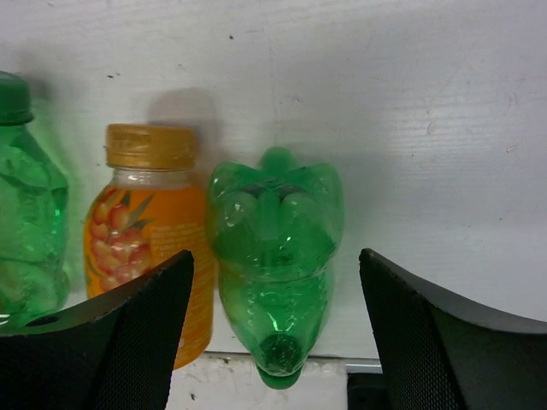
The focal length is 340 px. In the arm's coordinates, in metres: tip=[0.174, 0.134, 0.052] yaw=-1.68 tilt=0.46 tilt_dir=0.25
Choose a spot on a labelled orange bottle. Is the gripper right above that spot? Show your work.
Labelled orange bottle: at (147, 215)
Where the gripper would land: (277, 250)
Gap right in the picture ≈ -0.054 m
Gap up in the picture ≈ 0.017 m
Picture right, in the arm's axes = (cos(yaw), sin(yaw)) = (cos(-1.68), sin(-1.68)) = (-0.109, -0.994)
Picture up, in the arm's axes = (-sin(yaw), cos(yaw)) = (0.994, -0.109)
Move = gap right × picture right + gap up × picture up = -0.054 × (-0.109, -0.994) + 0.017 × (0.994, -0.109) = (0.023, 0.052) m
New position = tip + move = (0.174, 0.134) + (0.023, 0.052) = (0.197, 0.186) m
Length of the move = √(0.023² + 0.052²) = 0.057 m
Lined up (within 0.02 m)? 0.057 ≥ 0.02, so no
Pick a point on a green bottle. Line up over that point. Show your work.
Green bottle: at (276, 213)
Where the gripper would land: (277, 250)
Gap right in the picture ≈ 0.003 m
Gap up in the picture ≈ 0.026 m
Picture right, in the arm's axes = (cos(yaw), sin(yaw)) = (cos(-1.68), sin(-1.68)) = (-0.109, -0.994)
Picture up, in the arm's axes = (-sin(yaw), cos(yaw)) = (0.994, -0.109)
Move = gap right × picture right + gap up × picture up = 0.003 × (-0.109, -0.994) + 0.026 × (0.994, -0.109) = (0.026, -0.006) m
New position = tip + move = (0.174, 0.134) + (0.026, -0.006) = (0.200, 0.128) m
Length of the move = √(0.026² + (-0.006)²) = 0.027 m
Lined up before moving (within 0.02 m)? 0.027 ≥ 0.02, so no
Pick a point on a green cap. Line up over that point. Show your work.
Green cap: at (15, 113)
Where the gripper would land: (277, 250)
Gap right in the picture ≈ -0.126 m
Gap up in the picture ≈ 0.055 m
Picture right, in the arm's axes = (cos(yaw), sin(yaw)) = (cos(-1.68), sin(-1.68)) = (-0.109, -0.994)
Picture up, in the arm's axes = (-sin(yaw), cos(yaw)) = (0.994, -0.109)
Move = gap right × picture right + gap up × picture up = -0.126 × (-0.109, -0.994) + 0.055 × (0.994, -0.109) = (0.068, 0.119) m
New position = tip + move = (0.174, 0.134) + (0.068, 0.119) = (0.242, 0.253) m
Length of the move = √(0.068² + 0.119²) = 0.137 m
Lined up before moving (within 0.02 m)? 0.137 ≥ 0.02, so no
